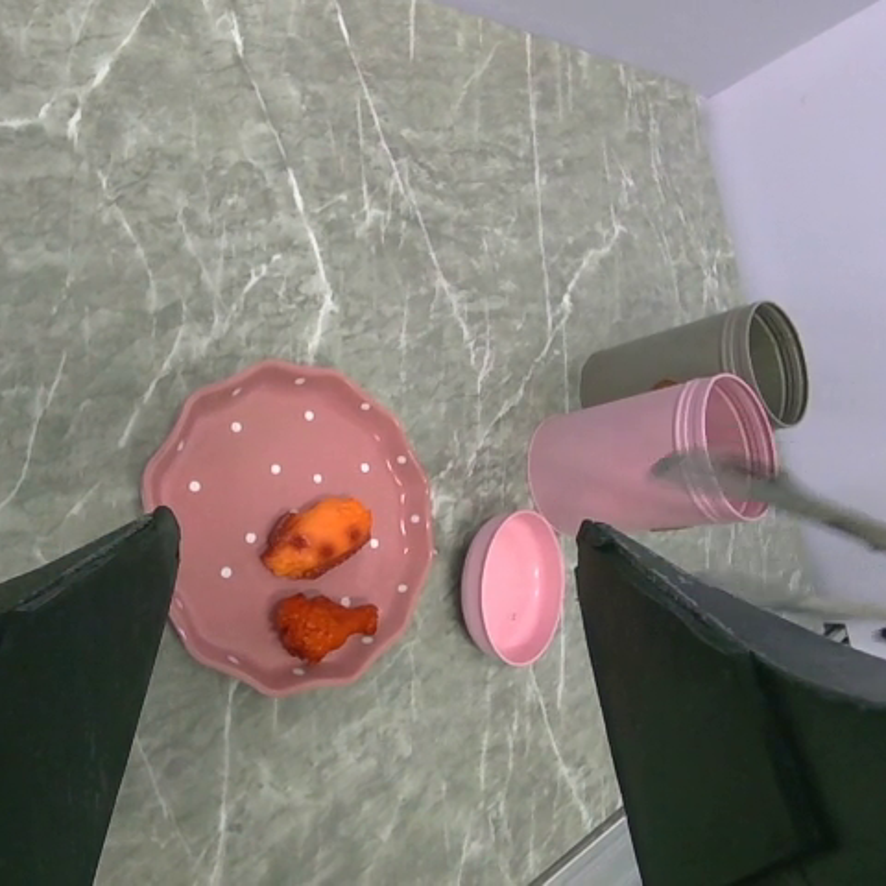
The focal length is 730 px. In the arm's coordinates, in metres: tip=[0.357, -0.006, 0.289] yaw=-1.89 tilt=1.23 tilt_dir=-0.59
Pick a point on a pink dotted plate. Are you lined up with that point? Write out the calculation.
Pink dotted plate: at (277, 438)
Where the gripper would land if it went straight down: (59, 591)
Error right in the picture ~ 0.111 m
Error up in the picture ~ 0.098 m
Picture right, in the arm's axes = (cos(yaw), sin(yaw)) = (cos(-1.89), sin(-1.89)) = (-0.314, -0.949)
Picture up, in the arm's axes = (-sin(yaw), cos(yaw)) = (0.949, -0.314)
Move = error right * picture right + error up * picture up = 0.111 * (-0.314, -0.949) + 0.098 * (0.949, -0.314) = (0.058, -0.136) m
Goal = tip + move = (0.357, -0.006) + (0.058, -0.136) = (0.415, -0.142) m
Distance to move = sqrt(0.058**2 + (-0.136)**2) = 0.148 m
Lined up (within 0.02 m)? 0.148 >= 0.02, so no
